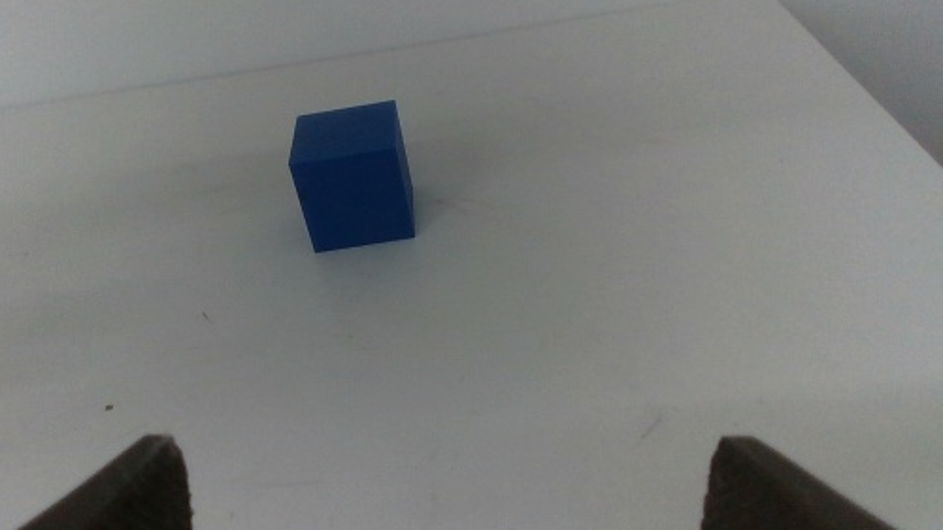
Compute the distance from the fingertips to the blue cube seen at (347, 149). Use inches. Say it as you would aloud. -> Twelve inches
